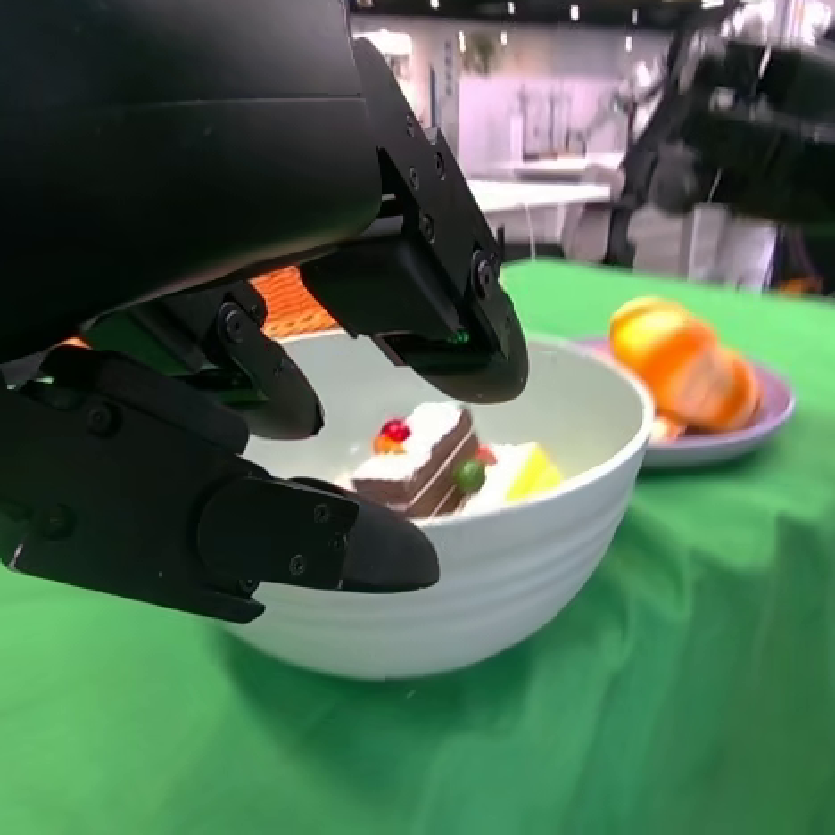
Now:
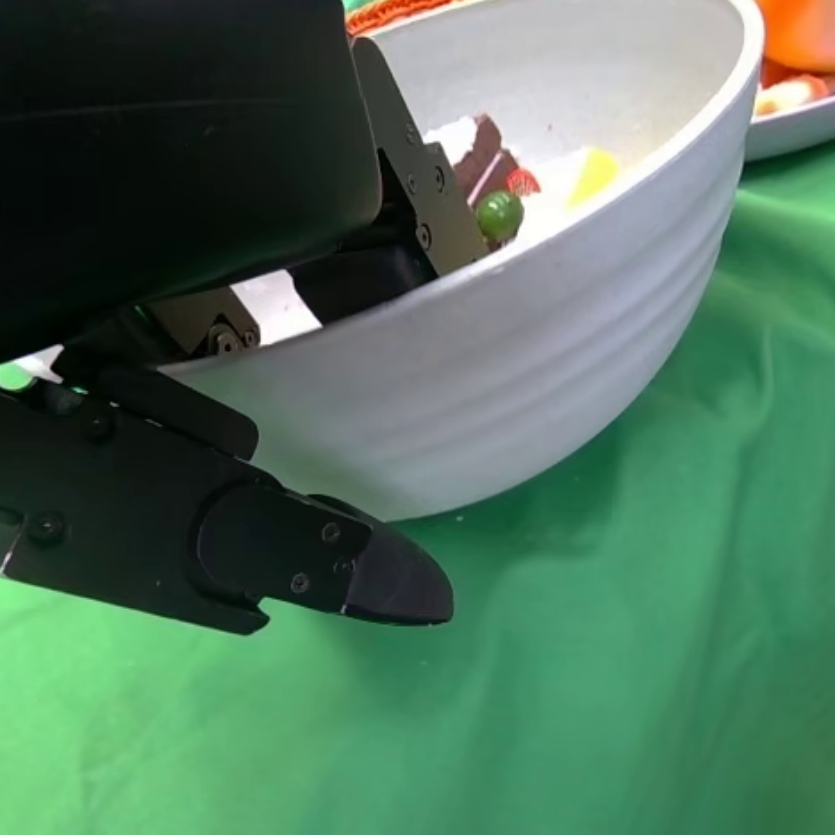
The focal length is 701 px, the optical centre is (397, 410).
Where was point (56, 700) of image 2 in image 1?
[25, 801]
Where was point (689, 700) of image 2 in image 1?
out of view
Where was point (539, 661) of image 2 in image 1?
[466, 813]
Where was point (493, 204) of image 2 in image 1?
[464, 467]
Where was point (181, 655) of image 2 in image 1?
[157, 775]
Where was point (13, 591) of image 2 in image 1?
out of view
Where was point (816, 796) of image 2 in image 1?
out of view
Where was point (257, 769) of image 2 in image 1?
out of view
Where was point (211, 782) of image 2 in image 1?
out of view
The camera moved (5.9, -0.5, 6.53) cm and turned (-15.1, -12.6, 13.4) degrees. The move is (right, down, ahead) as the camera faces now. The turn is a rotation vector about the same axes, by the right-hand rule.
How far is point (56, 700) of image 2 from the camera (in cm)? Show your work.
Match in image 1: (25, 801)
Lens distortion: small
Without the rotation = (25, 801) rotated by (15.1, 12.6, -13.4) degrees = (293, 613)
Disparity in x = 293 - 56 = 237 px
Pixels from centre = 293 - 397 = -104 px
Depth = (focal length · move right - pixels from centre · move ahead) / disparity = (701 · 5.9 - (-104) · 6.53) / 237 = (4135.9 - (-679.12)) / 237 = 4815.02 / 237 = 20.3 cm
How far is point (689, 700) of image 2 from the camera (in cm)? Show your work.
Match in image 1: out of view, so can't triangulate
Estimated depth ≈ 15.9 cm
